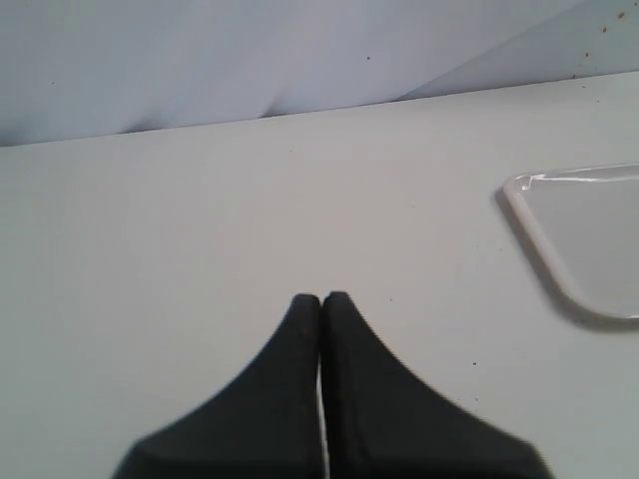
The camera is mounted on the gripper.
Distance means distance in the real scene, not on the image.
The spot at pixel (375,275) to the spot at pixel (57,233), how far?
roughly 14.5 inches

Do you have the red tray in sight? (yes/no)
No

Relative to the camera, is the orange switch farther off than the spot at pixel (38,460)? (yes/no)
This photo doesn't show any orange switch.

